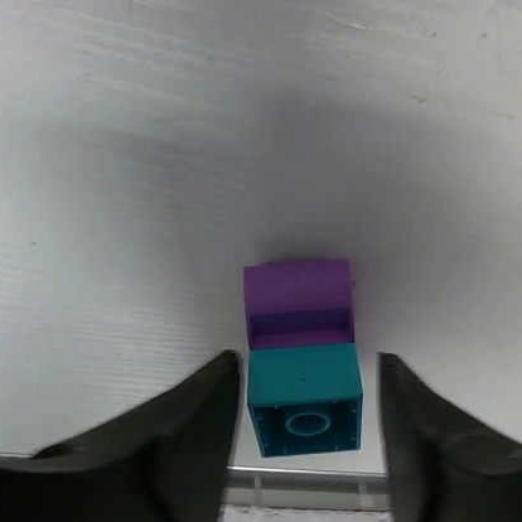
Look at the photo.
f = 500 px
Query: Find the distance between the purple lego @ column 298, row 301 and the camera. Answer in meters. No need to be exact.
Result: 0.14
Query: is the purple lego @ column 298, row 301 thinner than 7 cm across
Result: yep
